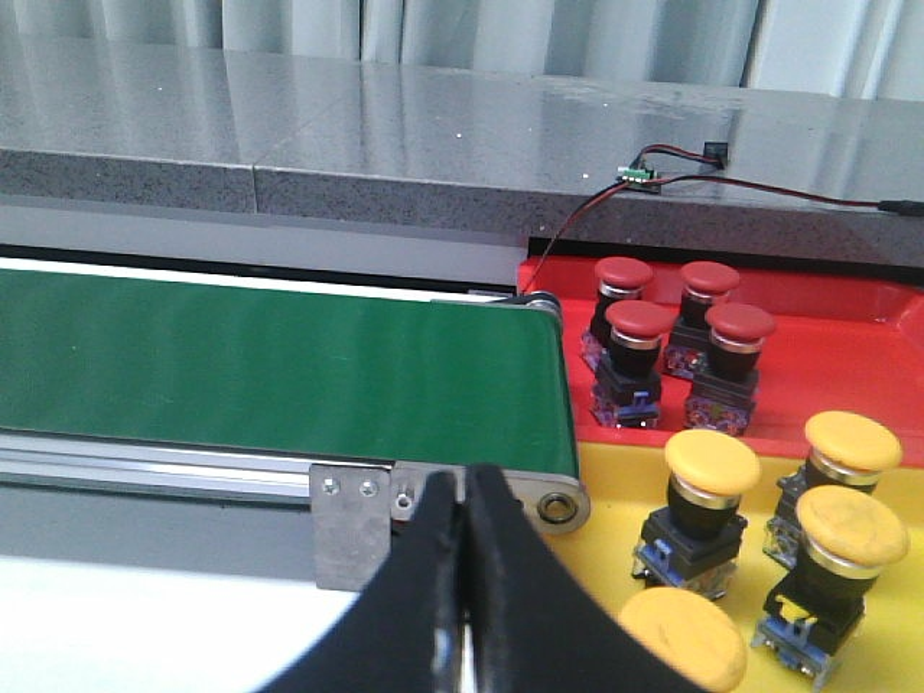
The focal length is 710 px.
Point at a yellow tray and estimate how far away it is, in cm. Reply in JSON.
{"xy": [624, 477], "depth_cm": 37.6}
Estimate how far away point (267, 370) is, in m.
0.348
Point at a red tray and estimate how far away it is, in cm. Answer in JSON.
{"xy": [845, 350], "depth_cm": 54.2}
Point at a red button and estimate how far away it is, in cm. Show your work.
Location: (637, 318)
Endpoints: (607, 311), (671, 327)
Apparent size = √((671 − 607)² + (327 − 311)²) = 66 px
Actual size ≈ 3.6 cm
Depth = focal length × actual size / apparent size = 710 × 3.6 / 66 = 38.7 cm
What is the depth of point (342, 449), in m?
0.296
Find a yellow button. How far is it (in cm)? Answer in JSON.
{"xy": [711, 461], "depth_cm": 29.0}
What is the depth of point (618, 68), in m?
1.150
